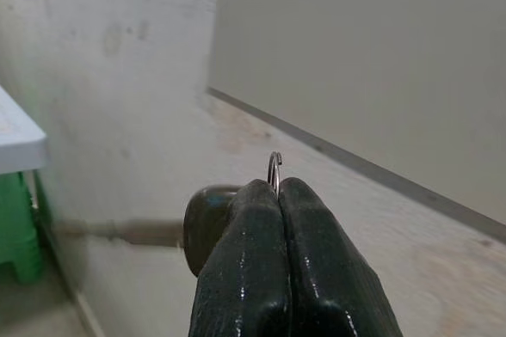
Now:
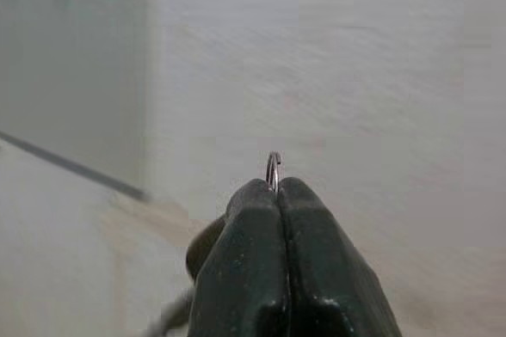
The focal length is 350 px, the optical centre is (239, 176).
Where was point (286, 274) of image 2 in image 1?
on the gripper
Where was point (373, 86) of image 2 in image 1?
out of view
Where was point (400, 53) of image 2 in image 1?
out of view
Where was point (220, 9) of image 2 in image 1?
out of view
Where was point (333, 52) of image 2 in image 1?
out of view
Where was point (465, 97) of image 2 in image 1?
out of view
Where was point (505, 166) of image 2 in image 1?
out of view
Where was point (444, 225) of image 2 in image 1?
out of view
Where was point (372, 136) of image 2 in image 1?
out of view
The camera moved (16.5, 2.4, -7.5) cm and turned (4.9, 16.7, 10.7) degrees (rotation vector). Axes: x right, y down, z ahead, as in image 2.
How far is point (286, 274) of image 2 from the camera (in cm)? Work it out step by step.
Match in image 1: it moves with the camera, so can't triangulate
Depth ≈ 6.3 cm
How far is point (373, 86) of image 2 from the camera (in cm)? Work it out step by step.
Match in image 1: out of view, so can't triangulate
Depth ≈ 18.1 cm
